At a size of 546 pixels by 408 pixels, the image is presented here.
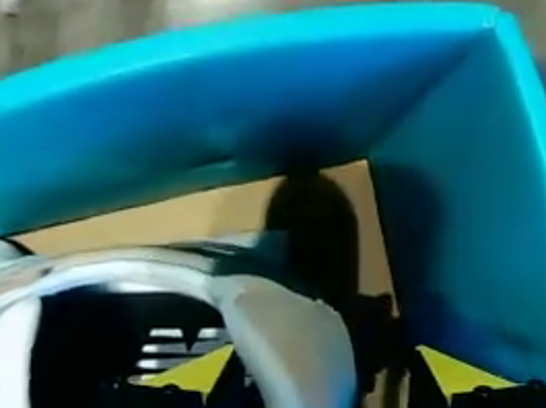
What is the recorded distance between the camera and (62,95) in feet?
0.27

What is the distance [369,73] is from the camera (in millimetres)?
104

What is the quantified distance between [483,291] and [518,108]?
0.06 m

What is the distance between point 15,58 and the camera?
3.506 feet

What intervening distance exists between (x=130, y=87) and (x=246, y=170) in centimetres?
10.3

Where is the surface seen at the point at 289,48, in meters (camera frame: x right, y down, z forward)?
(0.003, -0.031, 0.084)

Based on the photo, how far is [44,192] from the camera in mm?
146

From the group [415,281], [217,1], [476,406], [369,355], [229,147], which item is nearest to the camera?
[476,406]

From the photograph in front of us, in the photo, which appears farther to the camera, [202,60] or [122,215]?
[122,215]

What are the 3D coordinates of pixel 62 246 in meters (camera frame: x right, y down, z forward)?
(-0.110, 0.022, 0.207)

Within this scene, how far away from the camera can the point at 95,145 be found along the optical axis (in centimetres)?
11.5

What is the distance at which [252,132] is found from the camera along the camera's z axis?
0.446ft

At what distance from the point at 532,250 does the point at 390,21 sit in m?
0.06

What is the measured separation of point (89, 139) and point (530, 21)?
1.42 metres

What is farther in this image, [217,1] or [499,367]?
[217,1]

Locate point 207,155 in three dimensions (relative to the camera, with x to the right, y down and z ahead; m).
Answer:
(-0.024, -0.017, 0.152)

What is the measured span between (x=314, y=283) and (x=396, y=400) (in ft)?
0.25

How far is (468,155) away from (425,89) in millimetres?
27

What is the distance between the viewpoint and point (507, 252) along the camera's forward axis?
0.10 meters

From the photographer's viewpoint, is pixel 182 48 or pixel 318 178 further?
pixel 318 178

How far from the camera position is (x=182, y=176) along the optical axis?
173 millimetres

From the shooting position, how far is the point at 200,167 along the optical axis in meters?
0.17

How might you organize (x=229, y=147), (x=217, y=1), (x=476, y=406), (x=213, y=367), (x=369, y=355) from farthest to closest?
(x=217, y=1) > (x=369, y=355) > (x=229, y=147) > (x=213, y=367) > (x=476, y=406)
